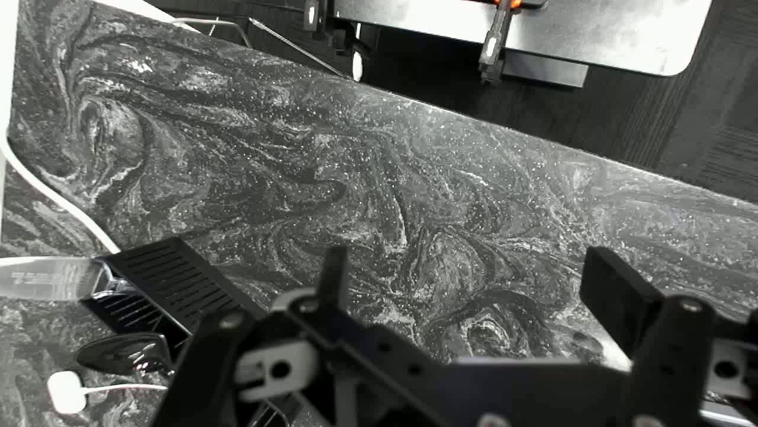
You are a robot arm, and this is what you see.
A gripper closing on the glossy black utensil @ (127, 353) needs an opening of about 4.0 centimeters.
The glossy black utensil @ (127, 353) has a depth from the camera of 39.8 centimeters.
